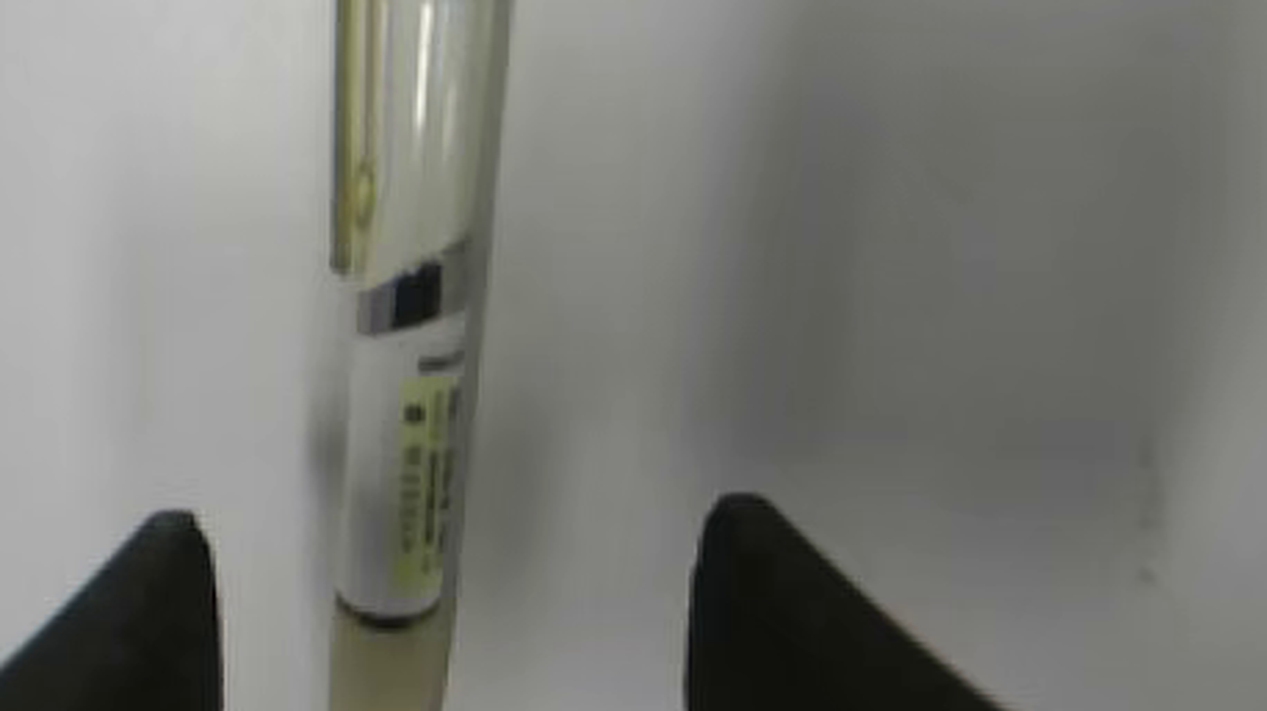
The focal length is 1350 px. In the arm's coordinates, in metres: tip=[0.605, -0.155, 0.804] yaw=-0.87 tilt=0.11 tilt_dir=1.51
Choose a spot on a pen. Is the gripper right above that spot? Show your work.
Pen: pixel (405, 449)
Going straight down, the gripper lands at: (469, 505)
Gap right in the picture ≈ -0.006 m
Gap up in the picture ≈ 0.007 m
Picture right, in the arm's axes = (cos(yaw), sin(yaw)) = (cos(-0.87), sin(-0.87)) = (0.645, -0.764)
Picture up, in the arm's axes = (-sin(yaw), cos(yaw)) = (0.764, 0.645)
Move = gap right · picture right + gap up · picture up = -0.006 · (0.645, -0.764) + 0.007 · (0.764, 0.645) = (0.001, 0.009) m
Target = tip + move = (0.605, -0.155) + (0.001, 0.009) = (0.606, -0.146) m
Length of the move = √(0.001² + 0.009²) = 0.009 m
Lined up (within 0.02 m)? 0.009 < 0.02, so yes
